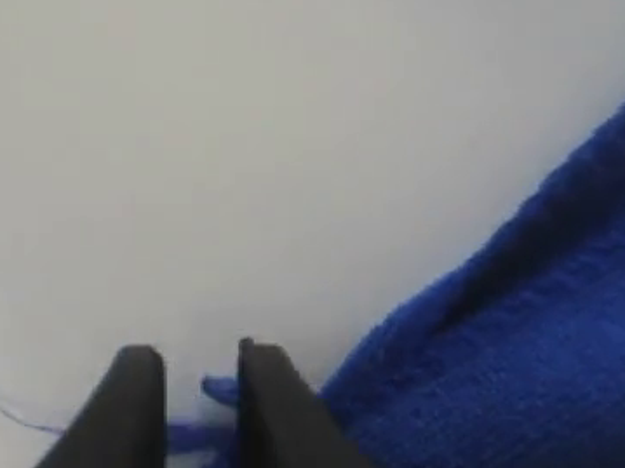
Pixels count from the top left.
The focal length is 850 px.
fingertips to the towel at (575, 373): 0.049 meters
